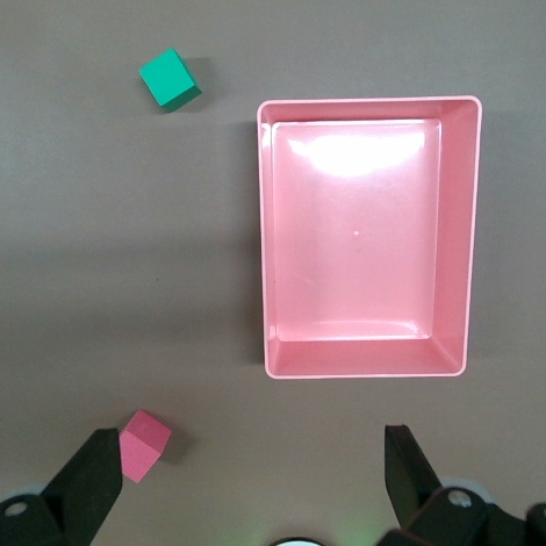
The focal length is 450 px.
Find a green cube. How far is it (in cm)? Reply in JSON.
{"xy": [172, 86], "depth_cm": 52.4}
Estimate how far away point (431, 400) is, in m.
0.656
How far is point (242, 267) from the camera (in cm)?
62.1
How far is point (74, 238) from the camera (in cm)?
61.7
